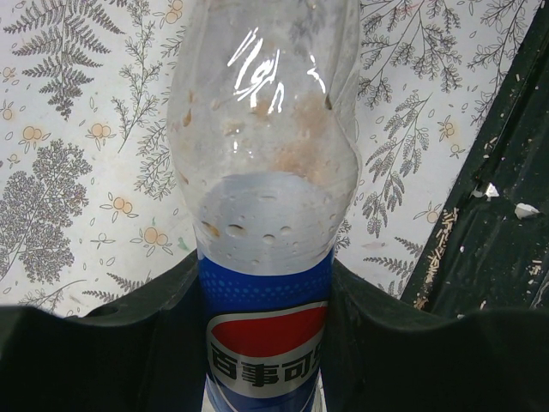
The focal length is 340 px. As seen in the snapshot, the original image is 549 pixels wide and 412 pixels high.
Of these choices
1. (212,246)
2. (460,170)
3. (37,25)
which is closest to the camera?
(212,246)

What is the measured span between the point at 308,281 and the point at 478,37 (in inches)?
9.70

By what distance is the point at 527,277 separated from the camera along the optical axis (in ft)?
0.805

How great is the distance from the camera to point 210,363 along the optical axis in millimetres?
108

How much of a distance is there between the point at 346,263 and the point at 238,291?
7.20 inches

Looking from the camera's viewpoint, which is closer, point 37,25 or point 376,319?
point 376,319

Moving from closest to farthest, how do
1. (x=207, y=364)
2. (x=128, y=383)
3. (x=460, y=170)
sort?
(x=128, y=383) < (x=207, y=364) < (x=460, y=170)

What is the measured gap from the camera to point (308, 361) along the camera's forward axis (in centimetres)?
10.3

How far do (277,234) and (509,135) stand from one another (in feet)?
0.813

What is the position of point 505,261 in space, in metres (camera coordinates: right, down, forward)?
(0.177, 0.039, 0.247)

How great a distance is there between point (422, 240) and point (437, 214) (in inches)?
0.87

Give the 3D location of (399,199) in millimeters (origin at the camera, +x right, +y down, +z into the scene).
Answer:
(97, -7, 248)

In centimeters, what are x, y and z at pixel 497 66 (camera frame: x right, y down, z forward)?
(16.4, -10.1, 23.6)

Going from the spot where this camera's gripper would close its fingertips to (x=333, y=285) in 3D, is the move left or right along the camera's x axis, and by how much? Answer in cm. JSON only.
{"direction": "right", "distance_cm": 2.1}

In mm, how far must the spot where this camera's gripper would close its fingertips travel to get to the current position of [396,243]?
141

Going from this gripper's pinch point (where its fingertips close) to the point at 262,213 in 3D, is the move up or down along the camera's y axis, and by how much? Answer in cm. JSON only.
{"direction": "up", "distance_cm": 1.7}

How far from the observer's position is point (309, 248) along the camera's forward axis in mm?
84

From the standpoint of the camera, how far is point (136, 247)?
270 millimetres

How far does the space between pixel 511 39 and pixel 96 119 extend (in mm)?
314

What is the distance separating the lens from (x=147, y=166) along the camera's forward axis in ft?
0.870

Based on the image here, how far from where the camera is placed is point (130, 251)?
0.890 feet

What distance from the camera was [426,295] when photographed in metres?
0.260

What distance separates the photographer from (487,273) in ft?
0.818

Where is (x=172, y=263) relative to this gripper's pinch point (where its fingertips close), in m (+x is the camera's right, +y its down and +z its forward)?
(-0.074, 0.025, 0.119)

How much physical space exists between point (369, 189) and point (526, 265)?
5.07 inches

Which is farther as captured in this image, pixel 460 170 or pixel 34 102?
pixel 34 102

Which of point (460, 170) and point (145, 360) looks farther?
point (460, 170)
